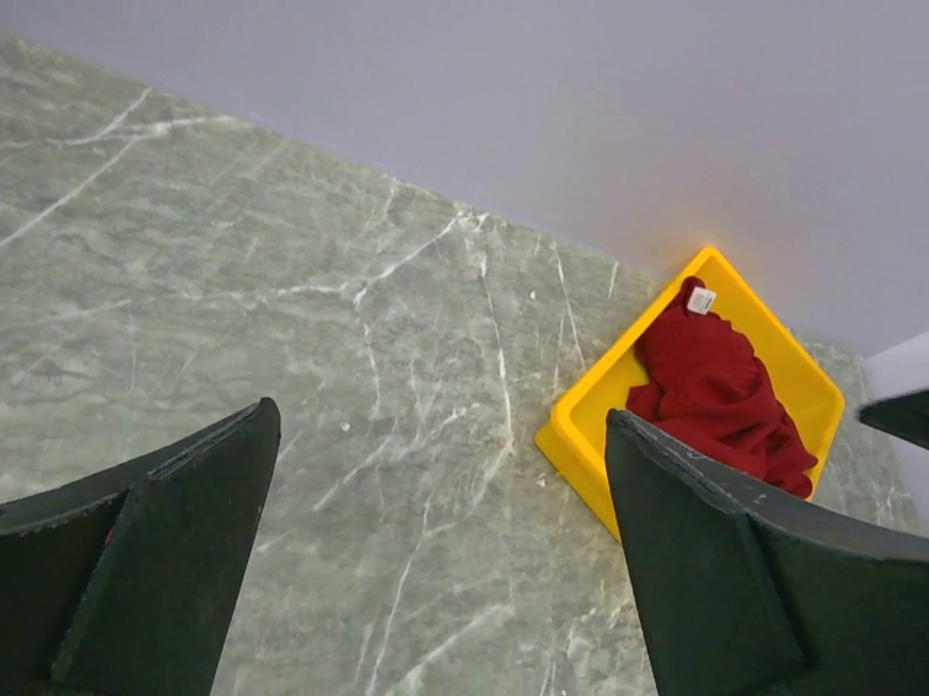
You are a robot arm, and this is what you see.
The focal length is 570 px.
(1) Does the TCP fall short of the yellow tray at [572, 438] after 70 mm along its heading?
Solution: yes
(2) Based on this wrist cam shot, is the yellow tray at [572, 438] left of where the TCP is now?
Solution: no
